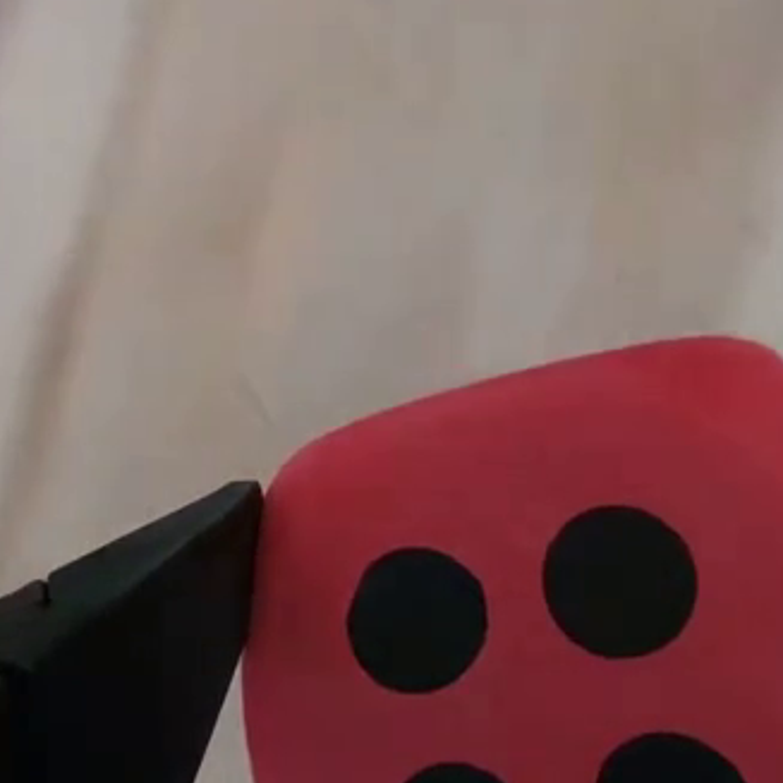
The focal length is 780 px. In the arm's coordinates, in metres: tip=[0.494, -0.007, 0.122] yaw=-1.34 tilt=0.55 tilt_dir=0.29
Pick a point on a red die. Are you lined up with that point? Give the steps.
Red die: at (578, 621)
Spot straight below the gripper: (556, 515)
Gap right in the picture ~ 0.000 m
Gap up in the picture ~ -0.011 m
Picture right, in the arm's axes = (cos(yaw), sin(yaw)) = (cos(-1.34), sin(-1.34)) = (0.229, -0.973)
Picture up, in the arm's axes = (-sin(yaw), cos(yaw)) = (0.973, 0.229)
Move = gap right * picture right + gap up * picture up = 0.000 * (0.229, -0.973) + (-0.011) * (0.973, 0.229) = (-0.011, -0.003) m
Goal = tip + move = (0.494, -0.007) + (-0.011, -0.003) = (0.483, -0.010) m
Length of the move = sqrt((-0.011)**2 + (-0.003)**2) = 0.011 m
Lined up (within 0.02 m)? 0.011 < 0.02, so yes
